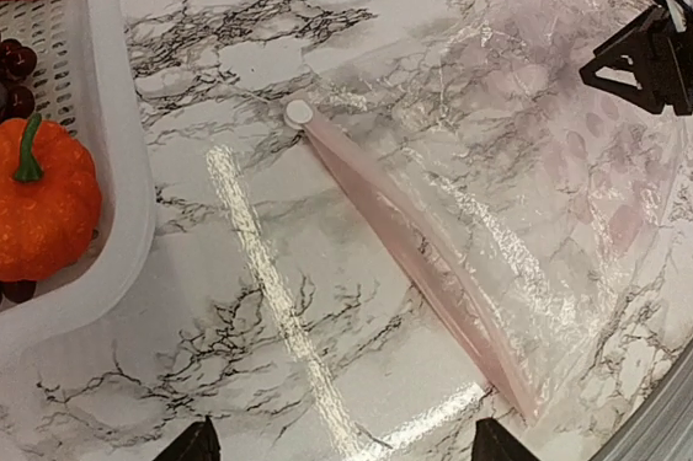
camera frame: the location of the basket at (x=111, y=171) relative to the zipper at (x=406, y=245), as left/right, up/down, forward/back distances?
Left 11.5 cm, then up 2.9 cm, then back 13.1 cm.
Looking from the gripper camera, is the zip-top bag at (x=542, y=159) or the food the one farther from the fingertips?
The zip-top bag.
